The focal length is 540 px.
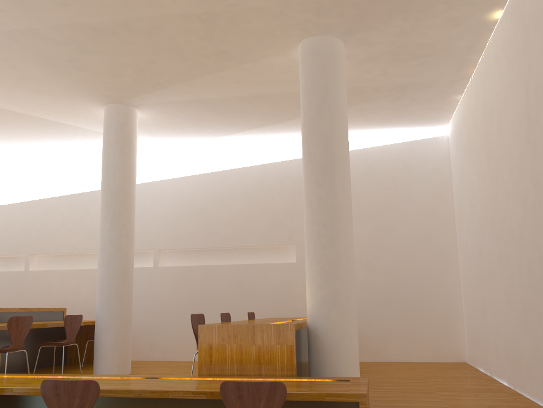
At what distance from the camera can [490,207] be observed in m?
5.40

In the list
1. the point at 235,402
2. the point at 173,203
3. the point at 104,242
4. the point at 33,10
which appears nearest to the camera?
the point at 235,402

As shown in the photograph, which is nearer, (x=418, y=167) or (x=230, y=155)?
(x=418, y=167)

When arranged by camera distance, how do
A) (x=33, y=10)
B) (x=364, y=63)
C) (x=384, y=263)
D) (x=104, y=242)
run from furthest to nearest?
(x=384, y=263) → (x=104, y=242) → (x=364, y=63) → (x=33, y=10)

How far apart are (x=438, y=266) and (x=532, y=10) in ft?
14.2

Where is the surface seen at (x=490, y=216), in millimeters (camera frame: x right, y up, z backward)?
(2164, -124, -5439)

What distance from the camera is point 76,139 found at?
816 centimetres

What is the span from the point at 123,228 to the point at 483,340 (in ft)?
14.2

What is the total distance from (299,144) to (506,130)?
13.1ft

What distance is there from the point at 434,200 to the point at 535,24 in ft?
13.6

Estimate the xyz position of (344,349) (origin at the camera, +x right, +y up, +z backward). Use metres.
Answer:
(0.59, -1.18, -4.44)

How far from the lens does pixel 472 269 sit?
6.53m

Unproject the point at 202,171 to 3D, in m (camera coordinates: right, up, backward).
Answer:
(-1.09, 0.51, -8.51)

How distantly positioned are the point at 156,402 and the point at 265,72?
345cm

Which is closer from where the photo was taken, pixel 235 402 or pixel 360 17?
pixel 235 402

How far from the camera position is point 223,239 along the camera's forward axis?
811cm

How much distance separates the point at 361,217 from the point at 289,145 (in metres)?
1.58

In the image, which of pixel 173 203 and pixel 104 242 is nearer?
pixel 104 242

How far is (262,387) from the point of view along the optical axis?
3051 mm

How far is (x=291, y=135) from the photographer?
26.2 ft

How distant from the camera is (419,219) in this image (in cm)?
767

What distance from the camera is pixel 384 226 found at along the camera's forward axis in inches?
304

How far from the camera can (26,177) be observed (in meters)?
9.06
